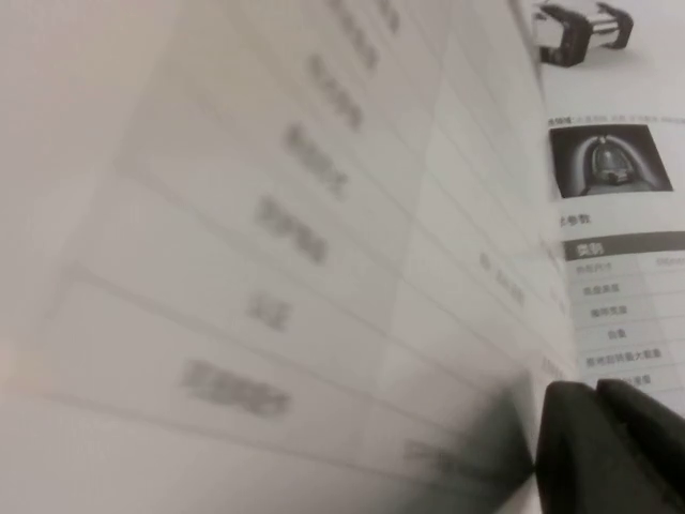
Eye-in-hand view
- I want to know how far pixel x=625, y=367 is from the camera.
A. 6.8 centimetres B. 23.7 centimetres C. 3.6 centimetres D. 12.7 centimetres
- B
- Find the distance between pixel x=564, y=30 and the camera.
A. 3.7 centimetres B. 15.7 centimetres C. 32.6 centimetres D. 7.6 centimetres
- C
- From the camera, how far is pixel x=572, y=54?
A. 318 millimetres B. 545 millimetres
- A
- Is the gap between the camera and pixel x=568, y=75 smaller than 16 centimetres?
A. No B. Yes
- A
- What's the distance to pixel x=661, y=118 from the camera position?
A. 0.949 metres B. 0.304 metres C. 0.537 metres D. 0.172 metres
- B
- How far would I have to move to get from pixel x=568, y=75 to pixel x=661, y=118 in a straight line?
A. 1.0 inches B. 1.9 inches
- B
